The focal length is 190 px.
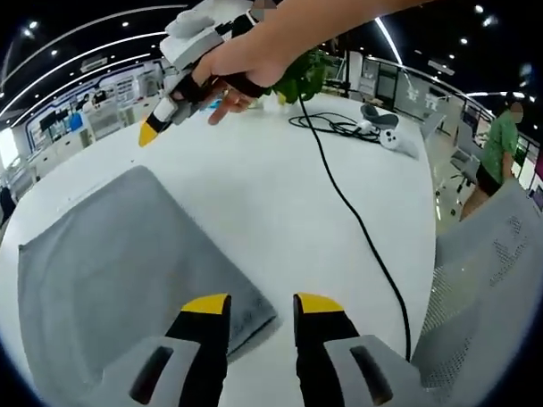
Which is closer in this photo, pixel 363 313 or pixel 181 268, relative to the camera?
pixel 363 313

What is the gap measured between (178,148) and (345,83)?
1865 millimetres

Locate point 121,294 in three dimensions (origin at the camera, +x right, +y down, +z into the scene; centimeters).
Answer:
(-15.4, 9.2, 13.0)

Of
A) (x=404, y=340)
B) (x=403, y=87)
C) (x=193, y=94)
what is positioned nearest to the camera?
(x=404, y=340)

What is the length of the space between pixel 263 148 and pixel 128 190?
28.6cm

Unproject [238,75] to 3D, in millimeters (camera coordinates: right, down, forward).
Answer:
(-38, -153, 186)

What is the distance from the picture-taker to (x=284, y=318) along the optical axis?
136mm

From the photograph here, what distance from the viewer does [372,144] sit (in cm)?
47.6

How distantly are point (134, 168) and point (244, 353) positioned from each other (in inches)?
16.23

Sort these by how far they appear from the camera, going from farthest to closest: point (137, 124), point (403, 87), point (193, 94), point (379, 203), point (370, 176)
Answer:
1. point (403, 87)
2. point (137, 124)
3. point (370, 176)
4. point (379, 203)
5. point (193, 94)

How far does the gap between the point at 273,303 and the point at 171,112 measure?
0.781ft

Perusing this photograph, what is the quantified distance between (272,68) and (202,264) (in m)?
0.214

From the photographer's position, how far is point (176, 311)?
0.130 m

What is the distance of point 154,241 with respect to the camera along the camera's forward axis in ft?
0.621

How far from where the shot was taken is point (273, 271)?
173mm

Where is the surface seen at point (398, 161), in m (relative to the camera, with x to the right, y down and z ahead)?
(0.331, -0.113, 0.404)

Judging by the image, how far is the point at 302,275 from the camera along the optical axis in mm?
170

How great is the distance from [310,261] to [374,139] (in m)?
0.477

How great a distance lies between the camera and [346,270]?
17.3 cm

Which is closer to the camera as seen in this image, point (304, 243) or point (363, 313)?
point (363, 313)

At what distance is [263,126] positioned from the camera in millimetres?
529

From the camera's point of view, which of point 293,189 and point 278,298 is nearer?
point 278,298

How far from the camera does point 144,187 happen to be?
0.274 m
